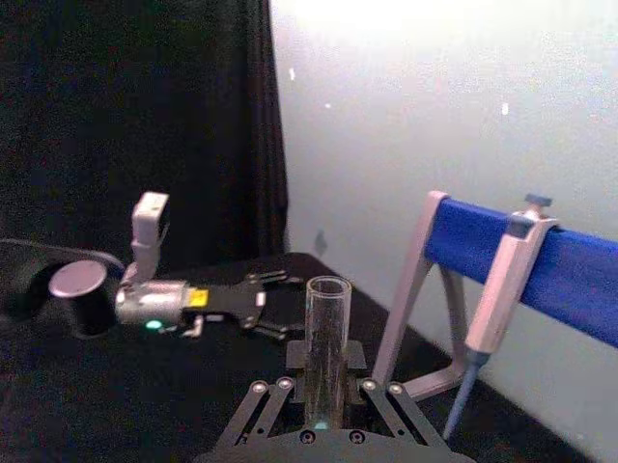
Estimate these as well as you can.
**Question:** Compare the depth of point [498, 409] and point [216, 175]. Which is farther? Answer in a sentence.
**Answer:** Between point [498, 409] and point [216, 175], the greater distance from the camera belongs to point [216, 175].

**Question:** Quick one: point [476, 272] or point [254, 312], which is farther out from the camera? Answer in a sentence.
**Answer:** Between point [476, 272] and point [254, 312], the one that lies farther from the camera is point [254, 312].

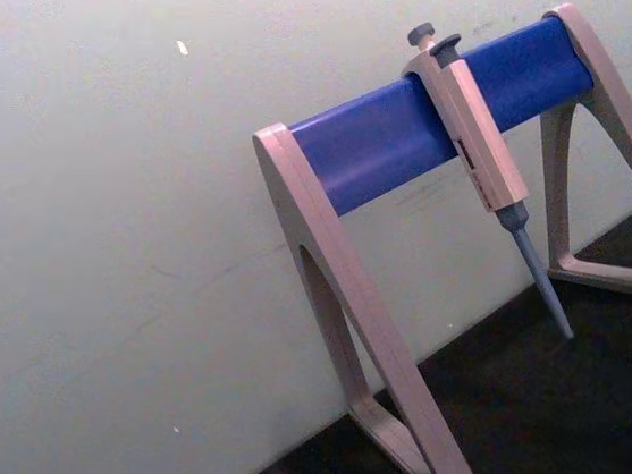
**Question:** Compare the depth of point [243, 318] and point [553, 354]. Which is farther? Answer in a sentence.
**Answer:** Between point [243, 318] and point [553, 354], the greater distance from the camera belongs to point [243, 318].

